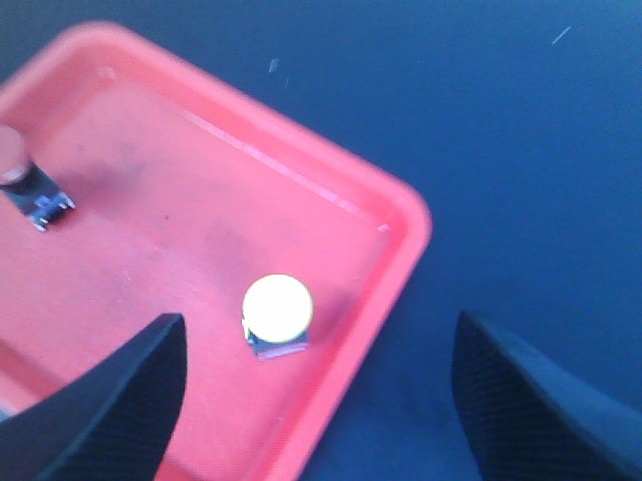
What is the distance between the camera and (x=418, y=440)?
33.3 centimetres

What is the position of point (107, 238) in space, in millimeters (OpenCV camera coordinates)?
(-159, 11, 373)

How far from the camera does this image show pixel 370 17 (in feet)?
1.650

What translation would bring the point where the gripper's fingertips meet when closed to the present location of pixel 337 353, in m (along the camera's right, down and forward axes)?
(0.012, 0.054, 0.204)

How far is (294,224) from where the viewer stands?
15.45 inches

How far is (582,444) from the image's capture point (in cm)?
6.7

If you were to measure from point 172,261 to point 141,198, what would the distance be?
60mm

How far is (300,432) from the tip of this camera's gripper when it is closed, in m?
0.202

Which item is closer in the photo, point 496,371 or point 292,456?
point 496,371

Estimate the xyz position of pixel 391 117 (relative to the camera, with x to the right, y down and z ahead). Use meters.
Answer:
(0.066, -0.098, 0.450)

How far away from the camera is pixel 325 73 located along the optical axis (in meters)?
0.466

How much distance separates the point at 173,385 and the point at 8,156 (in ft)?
0.888

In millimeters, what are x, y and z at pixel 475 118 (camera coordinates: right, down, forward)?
(144, -98, 457)

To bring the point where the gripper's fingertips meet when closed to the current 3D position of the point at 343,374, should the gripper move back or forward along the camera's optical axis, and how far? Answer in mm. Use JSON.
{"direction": "forward", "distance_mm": 194}

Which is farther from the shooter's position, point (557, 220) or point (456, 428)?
point (557, 220)

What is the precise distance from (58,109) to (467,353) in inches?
16.21

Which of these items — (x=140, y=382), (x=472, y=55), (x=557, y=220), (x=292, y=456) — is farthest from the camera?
(x=472, y=55)

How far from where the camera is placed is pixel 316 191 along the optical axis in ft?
1.333

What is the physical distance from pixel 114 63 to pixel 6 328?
230 millimetres

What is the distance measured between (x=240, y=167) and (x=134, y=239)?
101 mm

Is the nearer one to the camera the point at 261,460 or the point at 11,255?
the point at 261,460

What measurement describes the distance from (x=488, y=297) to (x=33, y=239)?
13.55 inches

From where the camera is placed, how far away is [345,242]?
390mm

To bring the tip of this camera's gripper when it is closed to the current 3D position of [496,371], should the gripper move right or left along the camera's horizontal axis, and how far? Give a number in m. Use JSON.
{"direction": "right", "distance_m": 0.034}

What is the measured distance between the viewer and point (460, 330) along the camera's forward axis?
115mm

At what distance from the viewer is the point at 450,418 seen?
34.2cm

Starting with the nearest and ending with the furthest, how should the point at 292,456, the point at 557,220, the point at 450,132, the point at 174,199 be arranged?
the point at 292,456 → the point at 174,199 → the point at 557,220 → the point at 450,132
